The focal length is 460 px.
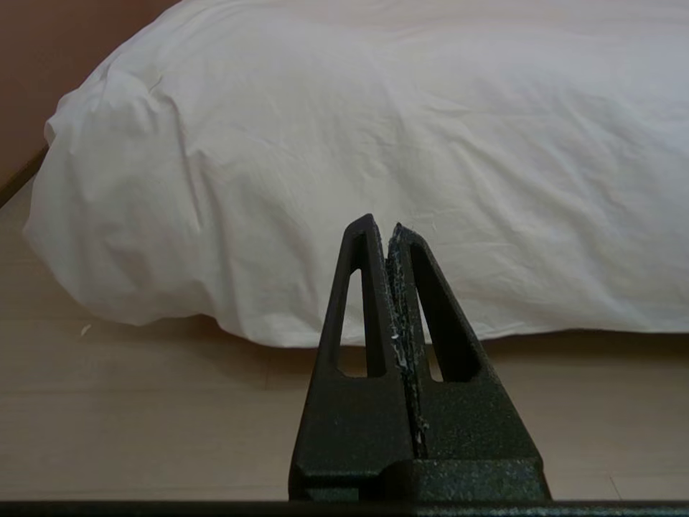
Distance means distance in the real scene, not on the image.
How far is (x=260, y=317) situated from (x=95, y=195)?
0.301 m

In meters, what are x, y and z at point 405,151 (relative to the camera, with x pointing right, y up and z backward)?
(0.084, 0.148, -0.647)

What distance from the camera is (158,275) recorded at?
739 millimetres

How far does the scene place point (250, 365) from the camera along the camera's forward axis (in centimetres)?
95.5

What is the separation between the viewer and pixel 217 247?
700 millimetres

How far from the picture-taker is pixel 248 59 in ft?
2.176

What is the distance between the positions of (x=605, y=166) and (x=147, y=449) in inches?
34.01

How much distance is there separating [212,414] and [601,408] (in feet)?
2.420

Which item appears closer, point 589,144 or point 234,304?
point 589,144

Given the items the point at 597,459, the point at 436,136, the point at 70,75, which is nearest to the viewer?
the point at 436,136

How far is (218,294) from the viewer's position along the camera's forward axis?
74.2cm

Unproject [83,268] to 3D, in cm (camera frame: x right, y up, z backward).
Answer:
(-43.1, -1.7, -77.7)

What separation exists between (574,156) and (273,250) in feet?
1.483

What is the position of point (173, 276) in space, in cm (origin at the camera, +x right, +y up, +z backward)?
(-26.7, -2.7, -73.3)

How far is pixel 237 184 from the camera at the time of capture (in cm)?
65.4

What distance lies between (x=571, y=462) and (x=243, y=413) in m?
0.596

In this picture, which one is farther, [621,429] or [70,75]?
[70,75]

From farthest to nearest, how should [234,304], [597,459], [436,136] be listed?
[597,459] → [234,304] → [436,136]

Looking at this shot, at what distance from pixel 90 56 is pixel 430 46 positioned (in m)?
1.786

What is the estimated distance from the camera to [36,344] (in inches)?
39.24

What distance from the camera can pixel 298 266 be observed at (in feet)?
2.256

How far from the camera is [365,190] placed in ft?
2.166
